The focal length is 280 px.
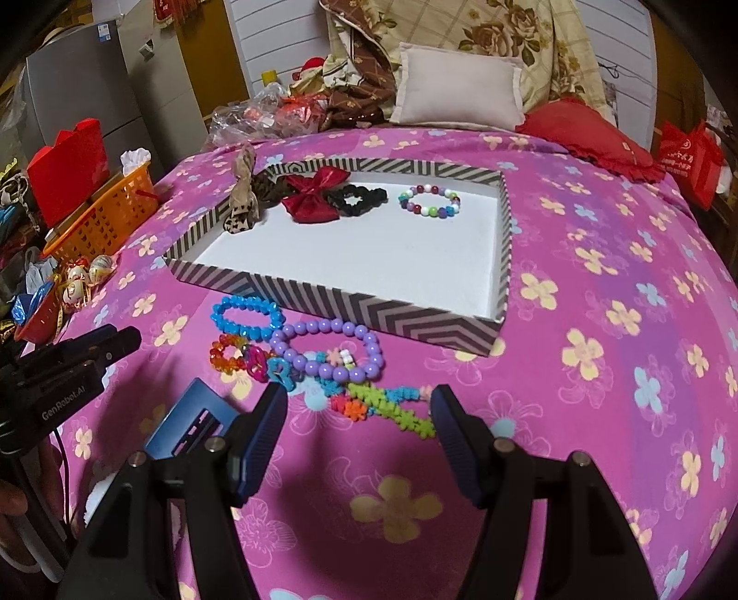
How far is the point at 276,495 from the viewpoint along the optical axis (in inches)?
5.28

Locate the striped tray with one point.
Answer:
[503,240]

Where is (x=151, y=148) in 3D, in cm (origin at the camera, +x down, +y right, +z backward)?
(-86.1, -106.5, -97.8)

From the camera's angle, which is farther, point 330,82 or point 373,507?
point 330,82

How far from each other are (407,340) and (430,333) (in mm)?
21

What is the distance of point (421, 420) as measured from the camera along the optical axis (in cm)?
15.0

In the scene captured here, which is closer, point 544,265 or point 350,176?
point 544,265

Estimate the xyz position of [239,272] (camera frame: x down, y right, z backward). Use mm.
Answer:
(-34, -94, -211)

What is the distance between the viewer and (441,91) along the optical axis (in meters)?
0.621

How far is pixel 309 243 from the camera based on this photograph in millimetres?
282

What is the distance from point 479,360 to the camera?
17.1cm

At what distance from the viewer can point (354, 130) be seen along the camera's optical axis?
590mm

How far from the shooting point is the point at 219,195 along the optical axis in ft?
1.468

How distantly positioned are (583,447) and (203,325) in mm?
310

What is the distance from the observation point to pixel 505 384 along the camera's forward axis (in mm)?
157

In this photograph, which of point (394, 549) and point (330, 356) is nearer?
point (394, 549)

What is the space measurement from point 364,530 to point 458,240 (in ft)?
0.804

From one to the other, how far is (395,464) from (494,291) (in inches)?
5.47
